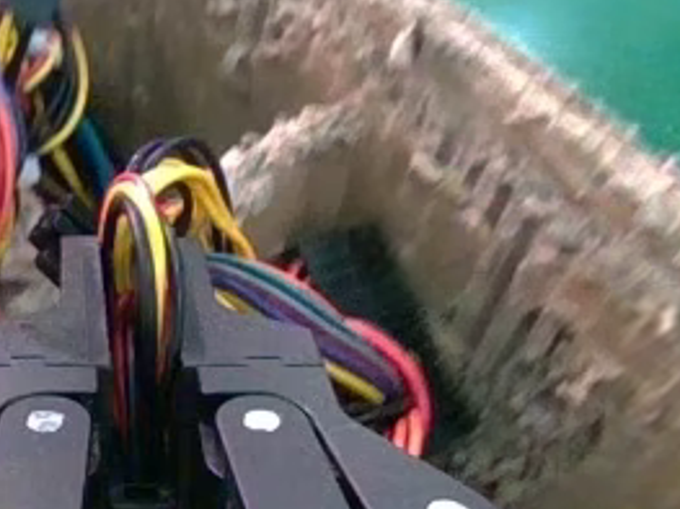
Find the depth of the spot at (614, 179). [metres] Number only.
0.209
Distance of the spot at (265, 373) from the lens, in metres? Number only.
0.129
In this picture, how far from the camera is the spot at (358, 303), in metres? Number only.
0.252
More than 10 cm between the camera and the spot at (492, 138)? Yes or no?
Yes.
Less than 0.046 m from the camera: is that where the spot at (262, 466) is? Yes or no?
No.
